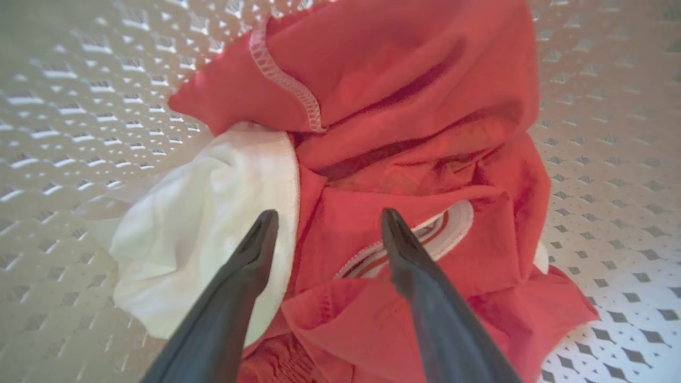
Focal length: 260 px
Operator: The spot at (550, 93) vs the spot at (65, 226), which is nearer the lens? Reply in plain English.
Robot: The spot at (65, 226) is nearer the lens.
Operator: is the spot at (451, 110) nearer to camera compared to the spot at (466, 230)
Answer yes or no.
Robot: Yes.
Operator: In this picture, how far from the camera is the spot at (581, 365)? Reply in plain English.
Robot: It's about 0.131 m away.
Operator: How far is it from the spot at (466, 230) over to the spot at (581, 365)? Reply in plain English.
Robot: roughly 0.099 m
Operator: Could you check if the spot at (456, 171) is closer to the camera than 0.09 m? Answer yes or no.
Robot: No.
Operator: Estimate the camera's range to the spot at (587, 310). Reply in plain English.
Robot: Estimated at 0.136 m.
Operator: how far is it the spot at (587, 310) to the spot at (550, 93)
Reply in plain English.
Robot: Straight line: 0.119 m.
